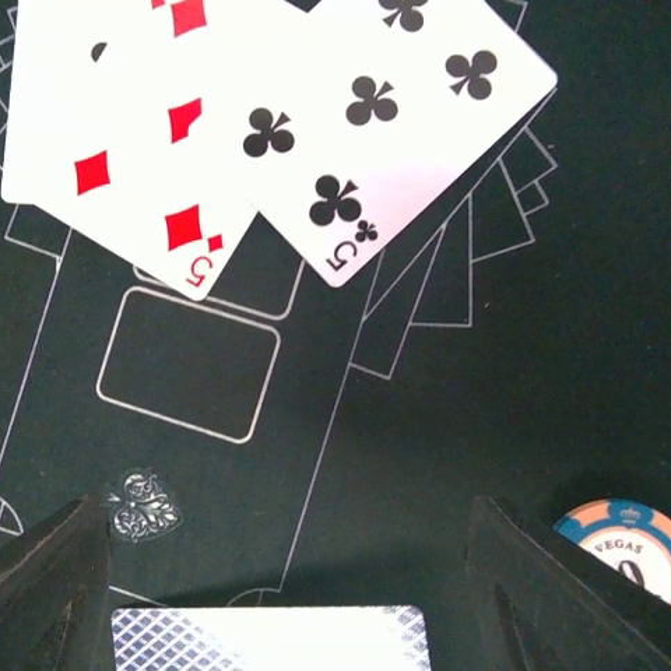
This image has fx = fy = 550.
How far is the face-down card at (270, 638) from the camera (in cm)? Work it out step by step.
Actual size ≈ 8.4 cm
Opposite edges: (113, 638), (425, 638)
Apparent size = 425 − 113 = 312 px
Depth = focal length × actual size ÷ apparent size = 550 × 8.4 ÷ 312 = 14.8 cm
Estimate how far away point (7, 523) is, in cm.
15.4
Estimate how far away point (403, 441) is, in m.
0.148
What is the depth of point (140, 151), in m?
0.153
